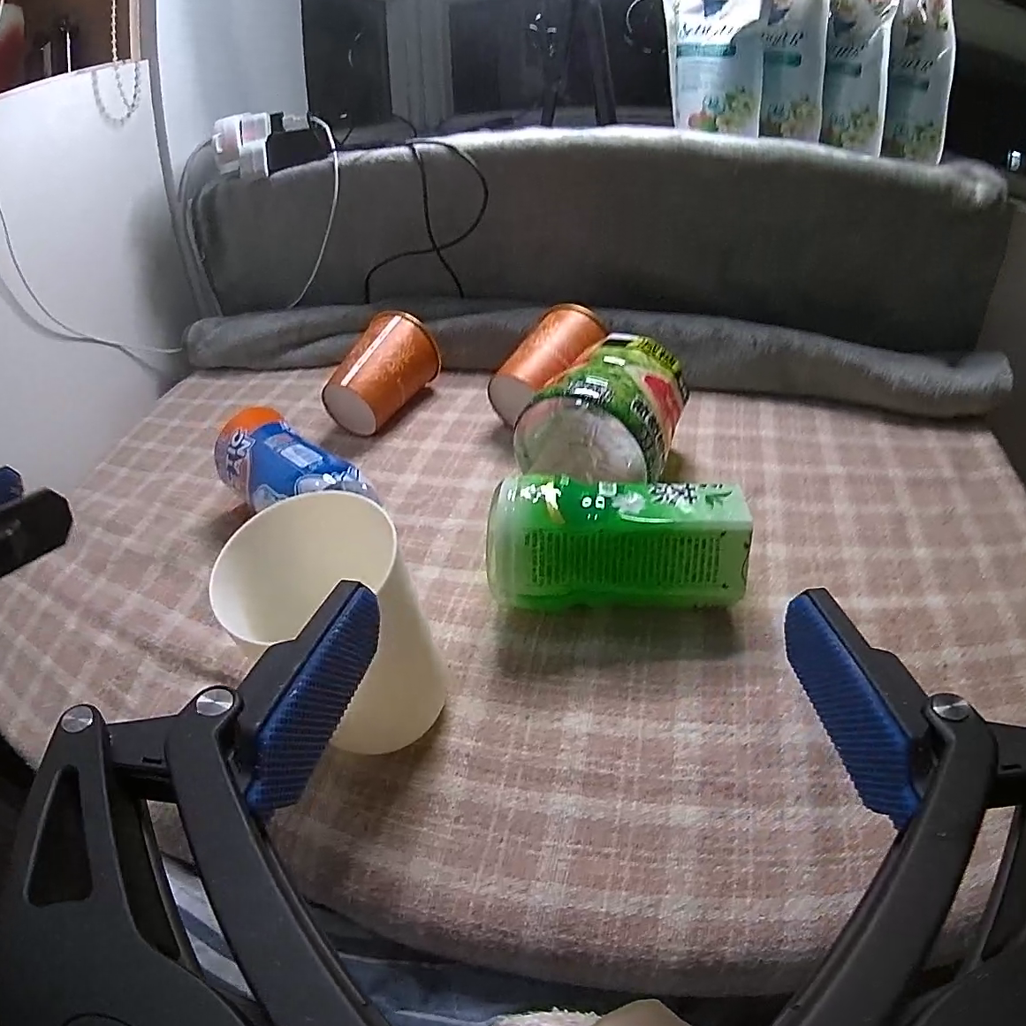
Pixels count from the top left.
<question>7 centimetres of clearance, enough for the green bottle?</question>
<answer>yes</answer>
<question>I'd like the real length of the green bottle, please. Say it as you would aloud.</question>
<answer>eleven centimetres</answer>
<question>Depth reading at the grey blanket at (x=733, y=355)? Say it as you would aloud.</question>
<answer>forty centimetres</answer>
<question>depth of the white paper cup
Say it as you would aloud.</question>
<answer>nineteen centimetres</answer>
